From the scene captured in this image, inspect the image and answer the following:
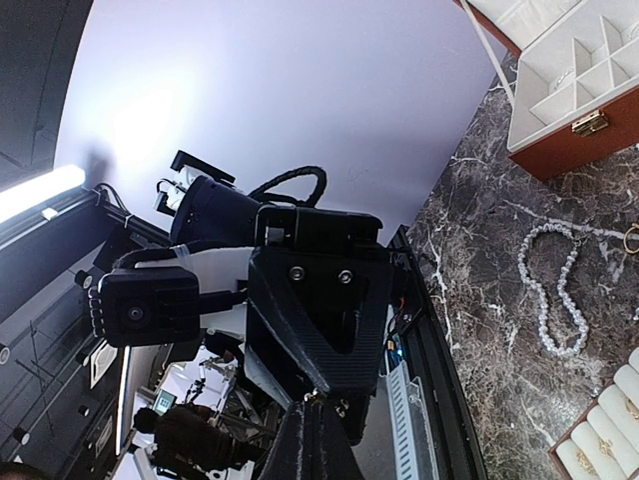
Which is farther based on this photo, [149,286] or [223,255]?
[223,255]

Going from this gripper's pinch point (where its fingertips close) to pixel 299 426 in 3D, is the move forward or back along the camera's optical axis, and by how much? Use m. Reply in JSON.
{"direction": "back", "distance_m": 0.017}

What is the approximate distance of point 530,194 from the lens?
0.349 m

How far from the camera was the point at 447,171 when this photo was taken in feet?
2.052

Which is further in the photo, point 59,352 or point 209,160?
point 59,352

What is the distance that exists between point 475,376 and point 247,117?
2.119ft

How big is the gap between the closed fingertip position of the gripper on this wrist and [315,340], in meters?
0.028

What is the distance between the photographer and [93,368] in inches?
146.11

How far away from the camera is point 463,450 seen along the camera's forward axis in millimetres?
268

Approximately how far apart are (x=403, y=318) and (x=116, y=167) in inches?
30.31

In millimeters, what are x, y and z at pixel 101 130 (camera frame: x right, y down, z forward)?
(-540, -284, 741)

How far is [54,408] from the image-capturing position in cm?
336.7

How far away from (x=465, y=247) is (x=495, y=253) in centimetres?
7.8

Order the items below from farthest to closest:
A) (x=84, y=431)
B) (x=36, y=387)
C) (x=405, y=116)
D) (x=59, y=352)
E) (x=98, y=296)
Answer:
(x=84, y=431) → (x=59, y=352) → (x=36, y=387) → (x=405, y=116) → (x=98, y=296)

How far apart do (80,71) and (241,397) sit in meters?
3.460

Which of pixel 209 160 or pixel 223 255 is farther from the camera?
pixel 209 160

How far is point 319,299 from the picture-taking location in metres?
0.150

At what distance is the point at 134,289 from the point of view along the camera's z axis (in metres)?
0.140

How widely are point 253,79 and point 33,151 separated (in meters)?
3.765

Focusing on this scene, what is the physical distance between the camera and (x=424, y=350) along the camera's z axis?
1.425 ft

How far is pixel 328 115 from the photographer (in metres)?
0.685

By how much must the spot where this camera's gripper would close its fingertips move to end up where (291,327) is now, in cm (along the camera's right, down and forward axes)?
(-0.7, -2.1, 2.7)

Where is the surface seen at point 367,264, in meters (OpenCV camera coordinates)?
(0.027, 0.011, 0.162)

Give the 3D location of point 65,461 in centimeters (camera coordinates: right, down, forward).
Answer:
(-365.4, 328.5, 345.0)

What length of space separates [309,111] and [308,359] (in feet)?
2.153

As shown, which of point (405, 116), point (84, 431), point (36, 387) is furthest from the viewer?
point (84, 431)

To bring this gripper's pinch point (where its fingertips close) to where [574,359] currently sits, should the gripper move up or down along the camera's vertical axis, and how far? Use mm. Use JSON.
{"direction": "down", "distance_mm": 42}
